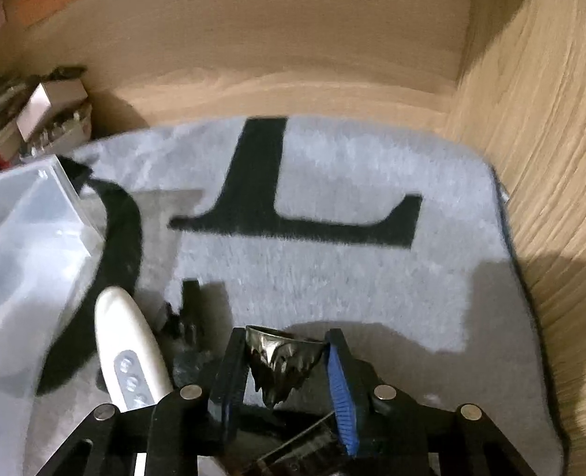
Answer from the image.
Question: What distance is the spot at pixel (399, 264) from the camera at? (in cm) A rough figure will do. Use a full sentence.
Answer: The spot at pixel (399, 264) appears at a camera distance of 17 centimeters.

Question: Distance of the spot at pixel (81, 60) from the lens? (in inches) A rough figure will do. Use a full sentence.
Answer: From the lens, the spot at pixel (81, 60) is about 9 inches away.

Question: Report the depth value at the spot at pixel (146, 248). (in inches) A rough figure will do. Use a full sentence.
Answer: In camera coordinates, the spot at pixel (146, 248) has a depth of 7 inches.

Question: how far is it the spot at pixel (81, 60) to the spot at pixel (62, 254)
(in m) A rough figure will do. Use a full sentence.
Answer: The direct distance between the spot at pixel (81, 60) and the spot at pixel (62, 254) works out to 0.25 meters.

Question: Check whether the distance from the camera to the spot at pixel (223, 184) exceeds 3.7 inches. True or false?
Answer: True

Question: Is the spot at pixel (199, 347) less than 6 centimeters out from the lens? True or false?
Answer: False

